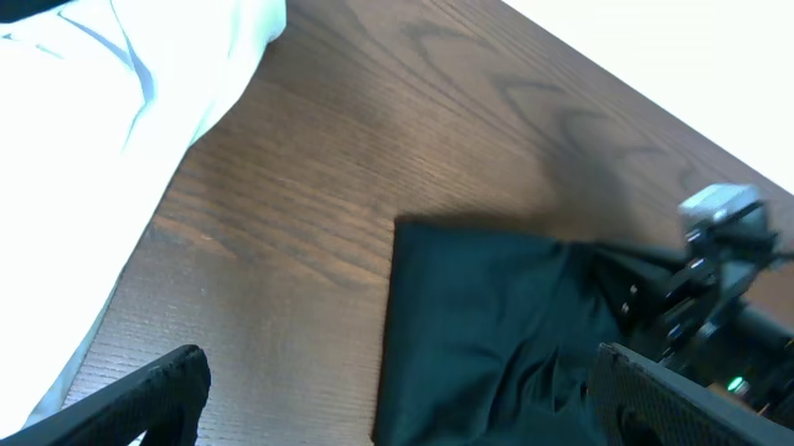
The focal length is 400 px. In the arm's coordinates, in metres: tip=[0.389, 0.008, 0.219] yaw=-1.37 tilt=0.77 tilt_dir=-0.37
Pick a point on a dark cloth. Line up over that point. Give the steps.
Dark cloth: pixel (500, 321)
Going straight down, the gripper lands at: (253, 314)
Gap right in the image ≈ 0.210 m
Gap up in the image ≈ -0.007 m
Image right, in the arm's axes = (cos(yaw), sin(yaw)) = (cos(-1.37), sin(-1.37)) = (0.199, -0.980)
Image up, in the arm's axes = (-sin(yaw), cos(yaw)) = (0.980, 0.199)
Move = gap right × image right + gap up × image up = 0.210 × (0.199, -0.980) + (-0.007) × (0.980, 0.199) = (0.035, -0.207) m
Target = tip + move = (0.389, 0.008) + (0.035, -0.207) = (0.424, -0.199) m
Length of the move = √(0.035² + (-0.207)²) = 0.210 m
Lined up already (within 0.02 m)? 0.210 ≥ 0.02, so no
